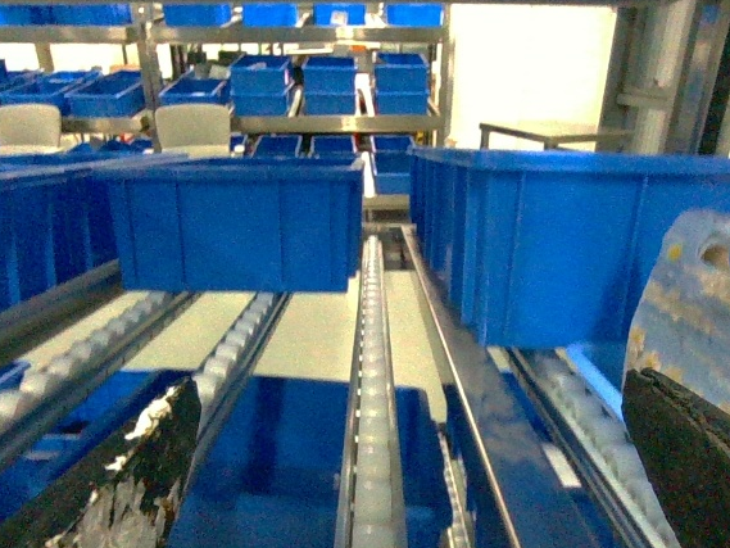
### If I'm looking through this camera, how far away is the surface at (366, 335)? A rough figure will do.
about 57 cm

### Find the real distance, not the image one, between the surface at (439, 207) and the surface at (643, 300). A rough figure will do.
about 32 cm

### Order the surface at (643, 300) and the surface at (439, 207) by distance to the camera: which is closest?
the surface at (643, 300)

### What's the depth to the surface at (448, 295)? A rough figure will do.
about 56 cm

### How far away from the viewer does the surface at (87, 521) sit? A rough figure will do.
about 7 cm

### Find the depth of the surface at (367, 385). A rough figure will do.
about 45 cm

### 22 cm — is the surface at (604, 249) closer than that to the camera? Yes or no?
no

